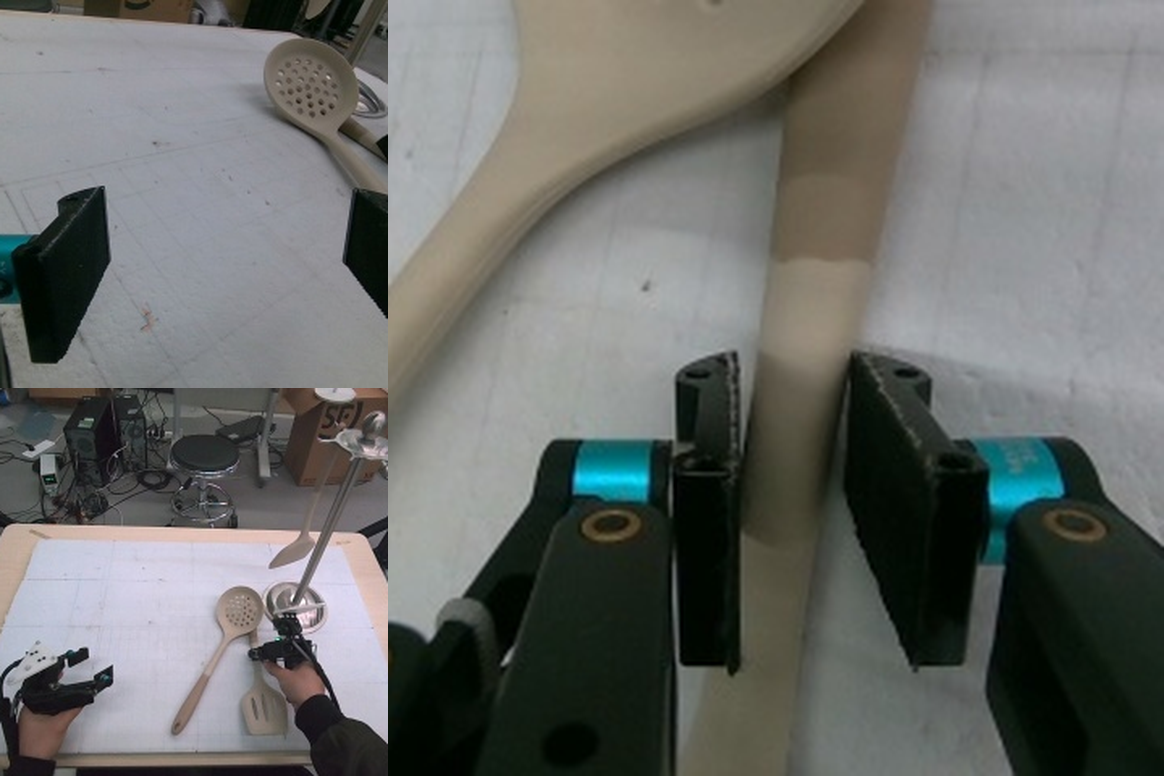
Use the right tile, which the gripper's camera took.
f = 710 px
### How much extra distance from the camera does the spatula handle at (x=799, y=402) have compared with pixel (x=418, y=703)?
1. 44 mm
2. 83 mm
1. 44 mm

### How much extra distance from the camera does pixel (x=1082, y=160) have compared with pixel (x=560, y=469)?
1. 45 mm
2. 21 mm
2. 21 mm

### How much extra distance from the camera does pixel (x=1103, y=81) have compared with pixel (x=887, y=490)?
21 mm

### How far does the camera sit from pixel (x=745, y=696)?
1. 351 mm
2. 97 mm
3. 149 mm
4. 229 mm
2. 97 mm

### From the camera, how far is pixel (x=910, y=325)?
1. 213 mm
2. 106 mm
3. 75 mm
4. 150 mm
2. 106 mm

### dist the spatula handle at (x=799, y=402) to pixel (x=745, y=696)?
1. 42 mm
2. 76 mm
1. 42 mm

